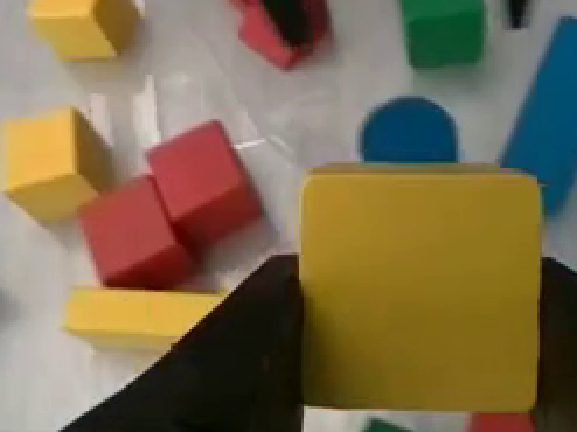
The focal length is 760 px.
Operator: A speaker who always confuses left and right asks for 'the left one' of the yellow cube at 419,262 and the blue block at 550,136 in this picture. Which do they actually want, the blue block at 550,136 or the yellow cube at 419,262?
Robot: The blue block
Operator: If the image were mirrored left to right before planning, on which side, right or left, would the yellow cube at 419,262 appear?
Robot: Left
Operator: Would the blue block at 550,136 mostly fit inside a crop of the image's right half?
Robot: Yes
